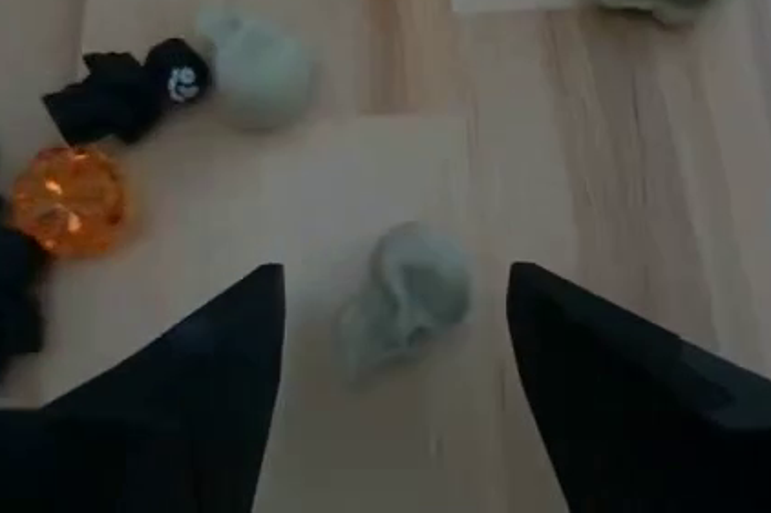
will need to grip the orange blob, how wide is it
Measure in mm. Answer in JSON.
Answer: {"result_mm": 24}
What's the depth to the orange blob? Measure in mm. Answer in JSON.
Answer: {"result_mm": 123}
